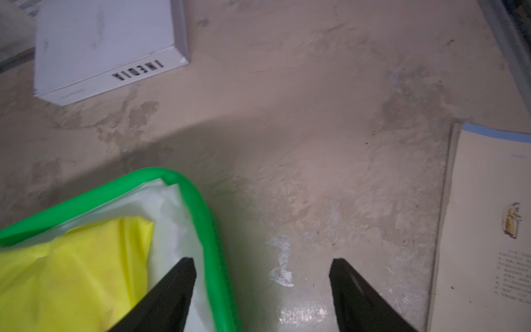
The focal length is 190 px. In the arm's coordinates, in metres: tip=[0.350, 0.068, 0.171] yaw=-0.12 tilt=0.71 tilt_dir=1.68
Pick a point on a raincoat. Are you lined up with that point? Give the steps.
Raincoat: pixel (71, 273)
Where the gripper would land, going straight down: (286, 233)
Offset right in the image ~ -0.181 m
Offset up in the image ~ -0.024 m
Image right, in the arm's axes = (cos(yaw), sin(yaw)) = (cos(-0.12), sin(-0.12)) = (0.993, -0.120)
Image up, in the arm's axes = (-sin(yaw), cos(yaw)) = (0.120, 0.993)
Move = offset right * image right + offset up * image up = -0.181 * (0.993, -0.120) + (-0.024) * (0.120, 0.993) = (-0.183, -0.002) m
Goal = tip + move = (0.350, 0.068) + (-0.183, -0.002) = (0.167, 0.066) m
Length of the move = sqrt((-0.183)**2 + (-0.002)**2) = 0.183 m
Lined up (within 0.02 m)? 0.183 >= 0.02, so no
